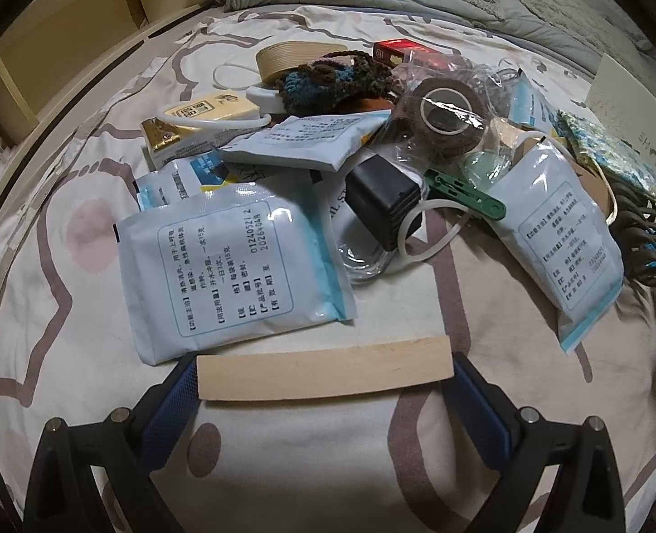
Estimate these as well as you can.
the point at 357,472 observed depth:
7.9 cm
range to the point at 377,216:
10.1 cm
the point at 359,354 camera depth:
9.3 cm
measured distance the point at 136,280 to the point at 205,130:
9.6 cm
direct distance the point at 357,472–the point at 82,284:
16.6 cm
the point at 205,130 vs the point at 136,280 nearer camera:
The point at 136,280
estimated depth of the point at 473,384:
7.9 cm
